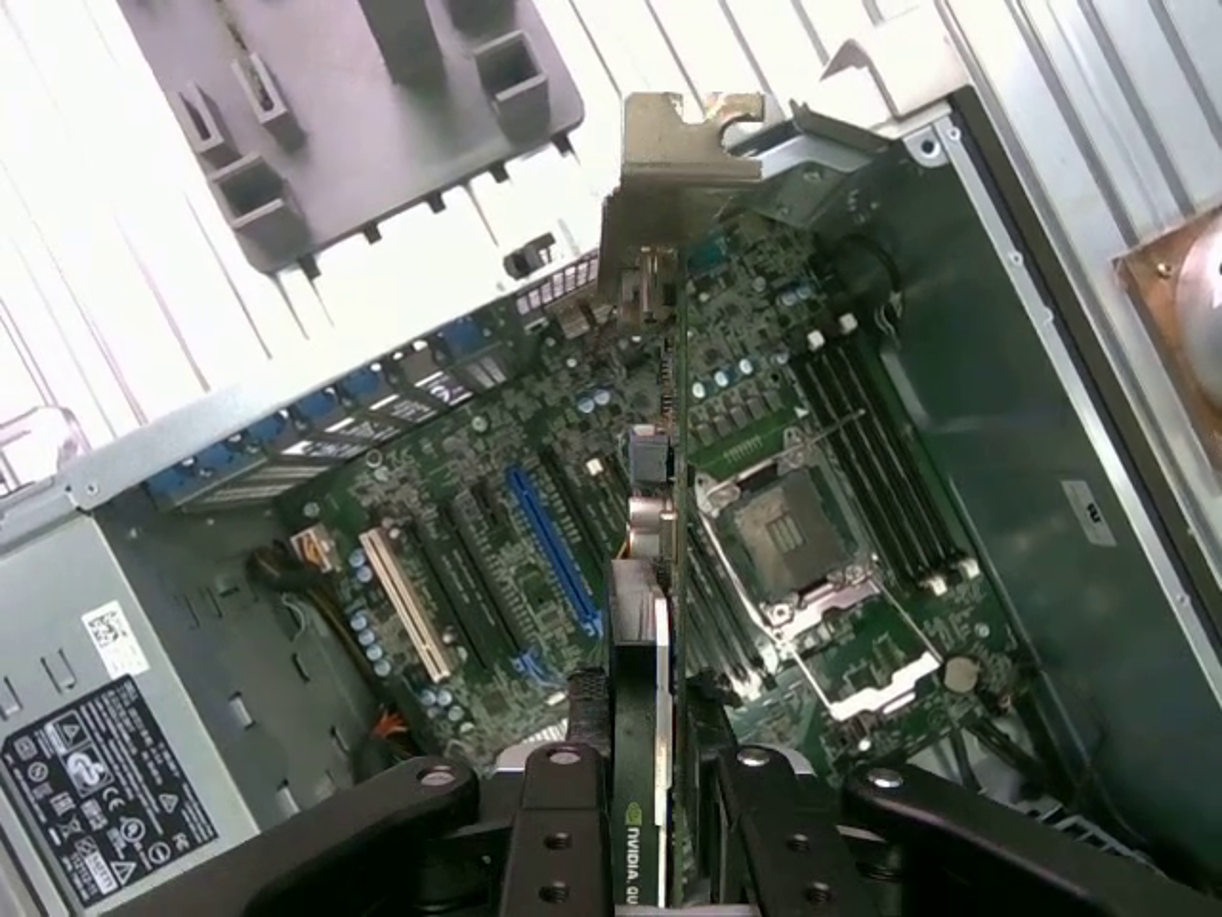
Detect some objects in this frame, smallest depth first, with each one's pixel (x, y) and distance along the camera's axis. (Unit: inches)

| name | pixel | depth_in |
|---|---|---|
| open metal computer case | [128, 564] | 10.1 |
| green computer motherboard | [837, 591] | 16.0 |
| gray plastic tray | [310, 125] | 16.3 |

